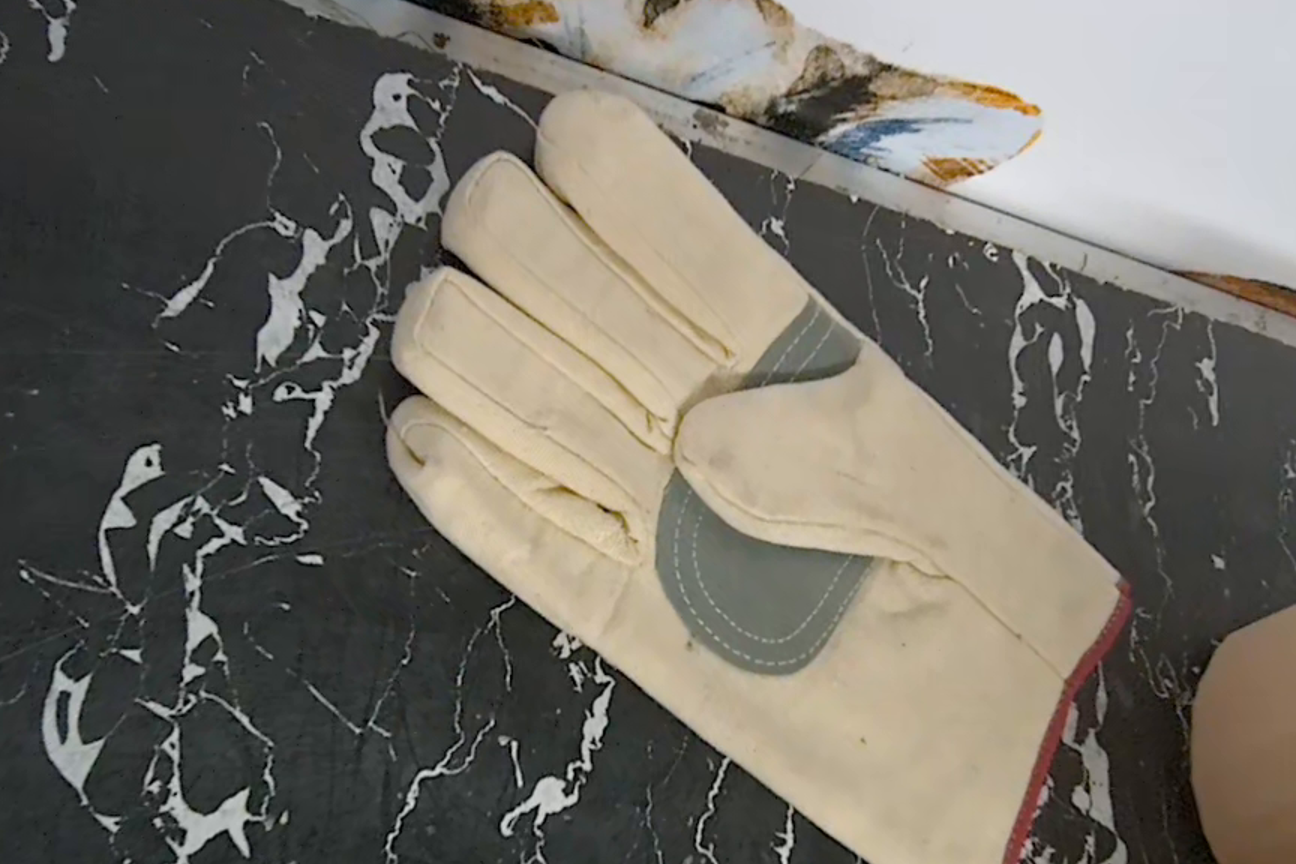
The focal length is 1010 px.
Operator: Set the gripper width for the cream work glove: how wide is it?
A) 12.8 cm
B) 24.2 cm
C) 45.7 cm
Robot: A
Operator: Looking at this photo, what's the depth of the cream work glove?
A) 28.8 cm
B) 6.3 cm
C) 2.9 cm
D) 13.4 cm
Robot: A
